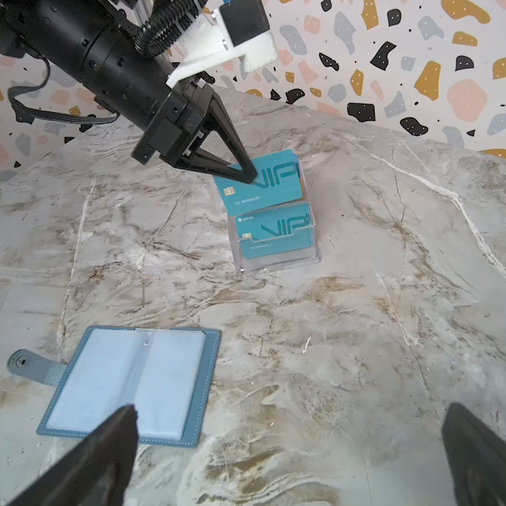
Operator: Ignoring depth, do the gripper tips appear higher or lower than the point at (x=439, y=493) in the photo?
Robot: higher
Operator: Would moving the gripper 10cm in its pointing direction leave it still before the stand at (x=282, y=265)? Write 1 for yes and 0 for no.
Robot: 1
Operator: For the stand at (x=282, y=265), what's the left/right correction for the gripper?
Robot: 0.7cm left
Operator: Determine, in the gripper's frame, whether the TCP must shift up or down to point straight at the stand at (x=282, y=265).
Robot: down
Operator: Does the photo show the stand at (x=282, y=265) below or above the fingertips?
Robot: above
